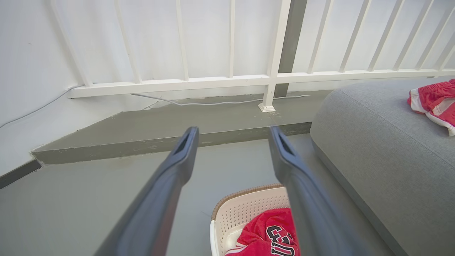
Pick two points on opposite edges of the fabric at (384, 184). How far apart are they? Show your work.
True size ≈ 47.2 cm
Edges: (380, 81), (387, 242)
Size in pixels = √((387 − 380)² + (242 − 81)²) = 161 px
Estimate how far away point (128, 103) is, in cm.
86.9
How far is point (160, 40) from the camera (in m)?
0.847
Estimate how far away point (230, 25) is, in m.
0.654
